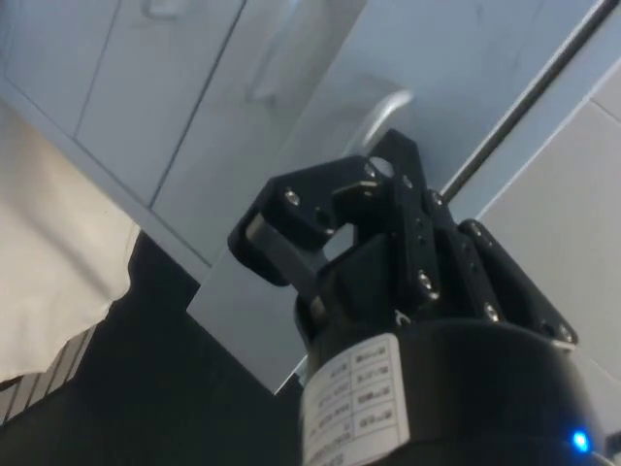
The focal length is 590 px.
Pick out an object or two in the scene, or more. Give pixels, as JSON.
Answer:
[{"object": "handle", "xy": [382, 108]}]

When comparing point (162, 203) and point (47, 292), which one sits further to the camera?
point (47, 292)

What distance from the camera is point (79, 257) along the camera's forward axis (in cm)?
74.0

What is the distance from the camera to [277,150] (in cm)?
34.1

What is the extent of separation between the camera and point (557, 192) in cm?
105.8

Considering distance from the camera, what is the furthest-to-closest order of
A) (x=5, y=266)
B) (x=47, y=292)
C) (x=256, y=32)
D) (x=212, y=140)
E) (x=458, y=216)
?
(x=47, y=292)
(x=5, y=266)
(x=212, y=140)
(x=256, y=32)
(x=458, y=216)

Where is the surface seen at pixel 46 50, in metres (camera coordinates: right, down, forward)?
(-0.181, -0.131, 0.405)

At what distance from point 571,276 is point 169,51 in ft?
3.151

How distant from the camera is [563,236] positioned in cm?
108.7

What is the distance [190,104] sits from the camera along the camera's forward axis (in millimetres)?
360

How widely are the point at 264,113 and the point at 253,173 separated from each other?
0.038 metres

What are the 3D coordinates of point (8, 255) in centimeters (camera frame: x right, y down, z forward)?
(-32.3, 1.3, 63.3)

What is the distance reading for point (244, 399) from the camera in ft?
3.664

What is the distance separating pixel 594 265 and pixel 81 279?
86.9 centimetres

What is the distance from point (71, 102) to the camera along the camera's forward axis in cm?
41.0

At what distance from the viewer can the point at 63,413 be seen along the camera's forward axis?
1042mm

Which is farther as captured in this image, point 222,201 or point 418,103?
point 222,201

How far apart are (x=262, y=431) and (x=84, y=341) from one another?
1.162 feet
